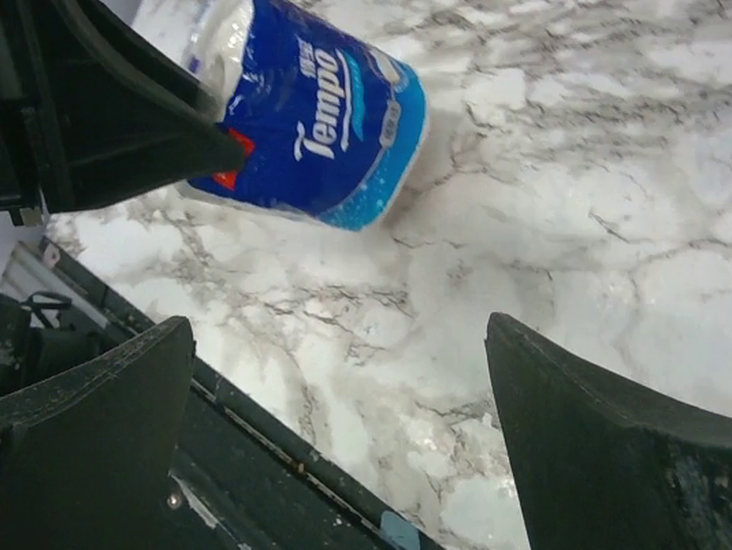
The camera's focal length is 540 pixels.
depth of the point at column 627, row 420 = 76 mm
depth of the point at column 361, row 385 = 347 mm
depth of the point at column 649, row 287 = 264 mm
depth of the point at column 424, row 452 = 312 mm
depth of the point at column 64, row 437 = 85 mm
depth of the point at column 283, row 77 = 237 mm
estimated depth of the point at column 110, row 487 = 100 mm
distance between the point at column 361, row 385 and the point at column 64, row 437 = 270 mm
